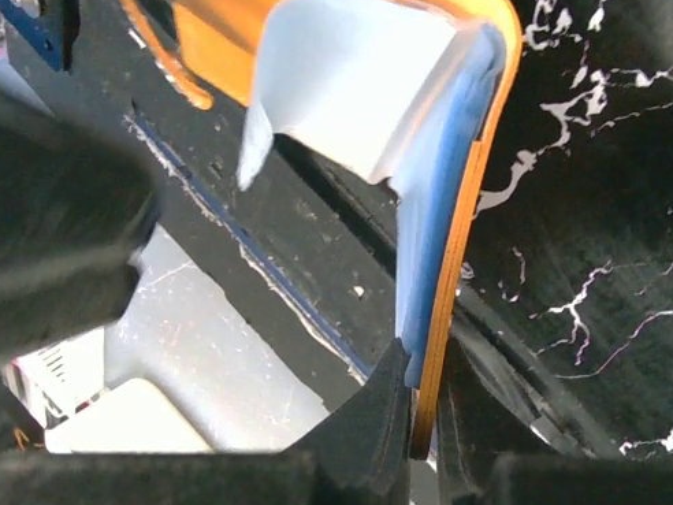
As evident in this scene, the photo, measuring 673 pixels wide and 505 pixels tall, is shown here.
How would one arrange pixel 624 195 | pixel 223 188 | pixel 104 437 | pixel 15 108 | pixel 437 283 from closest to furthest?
pixel 15 108
pixel 437 283
pixel 624 195
pixel 223 188
pixel 104 437

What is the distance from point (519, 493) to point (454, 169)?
79 millimetres

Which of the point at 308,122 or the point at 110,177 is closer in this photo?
the point at 110,177

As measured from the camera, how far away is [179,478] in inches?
1.34

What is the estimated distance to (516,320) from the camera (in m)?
0.203

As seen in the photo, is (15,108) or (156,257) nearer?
(15,108)

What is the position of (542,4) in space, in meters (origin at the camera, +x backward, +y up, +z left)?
(-0.144, 0.062, -0.052)

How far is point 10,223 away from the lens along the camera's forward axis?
0.248 ft

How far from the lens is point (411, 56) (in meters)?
0.121

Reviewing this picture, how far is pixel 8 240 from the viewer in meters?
0.075

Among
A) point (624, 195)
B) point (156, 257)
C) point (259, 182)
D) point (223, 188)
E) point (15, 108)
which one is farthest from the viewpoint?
point (156, 257)

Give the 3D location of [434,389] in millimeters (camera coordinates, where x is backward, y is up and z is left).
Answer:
(-107, -25, -18)

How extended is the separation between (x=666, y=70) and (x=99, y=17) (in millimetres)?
257

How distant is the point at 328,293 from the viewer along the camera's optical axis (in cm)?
28.0

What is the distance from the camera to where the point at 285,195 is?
266 mm

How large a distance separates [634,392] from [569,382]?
0.024m

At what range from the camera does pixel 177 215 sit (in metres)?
0.335

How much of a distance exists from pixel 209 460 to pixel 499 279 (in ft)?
0.577

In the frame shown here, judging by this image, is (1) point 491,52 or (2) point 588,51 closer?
(1) point 491,52

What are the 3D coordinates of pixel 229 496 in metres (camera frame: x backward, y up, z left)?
(-0.033, -0.013, 0.006)

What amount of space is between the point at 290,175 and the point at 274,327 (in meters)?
0.100

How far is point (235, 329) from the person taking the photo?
0.361 meters

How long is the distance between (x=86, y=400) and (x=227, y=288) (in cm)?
38.3
